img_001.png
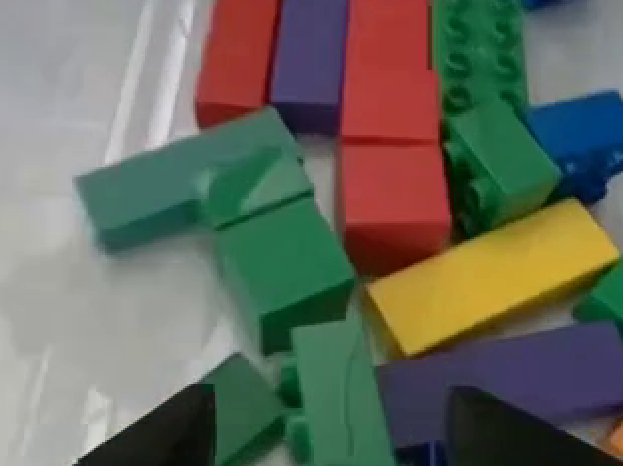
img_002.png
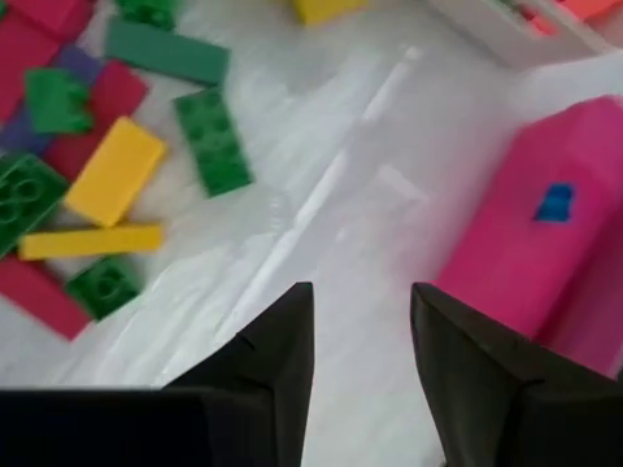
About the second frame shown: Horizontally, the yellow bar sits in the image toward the left.
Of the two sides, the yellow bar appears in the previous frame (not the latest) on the right.
